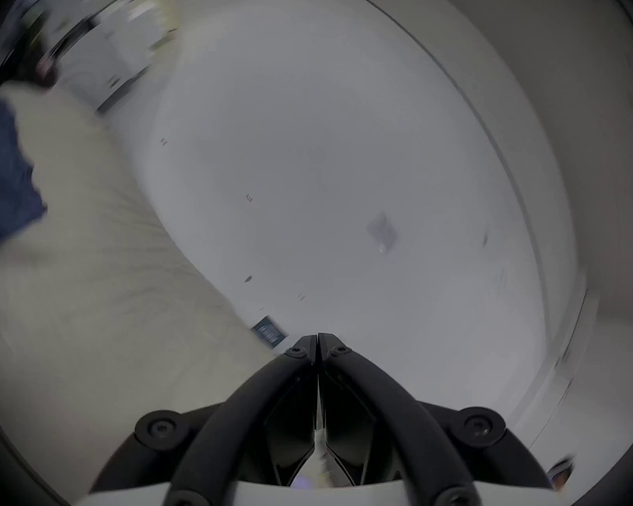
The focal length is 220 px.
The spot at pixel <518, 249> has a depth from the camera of 1.51 meters.
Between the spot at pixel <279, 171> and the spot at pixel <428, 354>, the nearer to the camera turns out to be the spot at pixel <279, 171>.
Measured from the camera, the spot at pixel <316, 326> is 1.28 meters away.
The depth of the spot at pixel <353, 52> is 1.26 meters.
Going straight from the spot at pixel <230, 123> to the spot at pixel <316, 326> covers 1.31 meters.
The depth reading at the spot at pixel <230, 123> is 1.10 meters.
